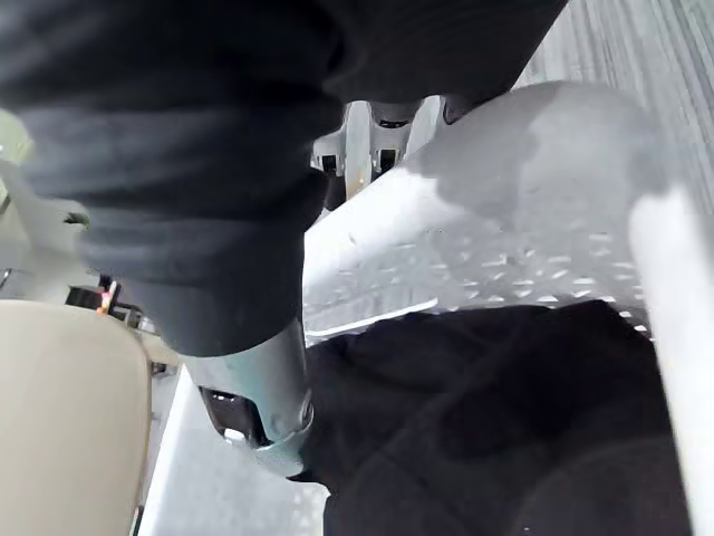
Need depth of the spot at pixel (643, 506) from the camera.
12.0 centimeters
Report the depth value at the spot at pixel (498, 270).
15.8 centimeters
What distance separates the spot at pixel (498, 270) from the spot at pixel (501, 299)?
3.2 centimeters
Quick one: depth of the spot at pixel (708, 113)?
46.4 centimeters
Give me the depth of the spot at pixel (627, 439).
14.2 centimeters
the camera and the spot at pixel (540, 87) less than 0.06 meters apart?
no
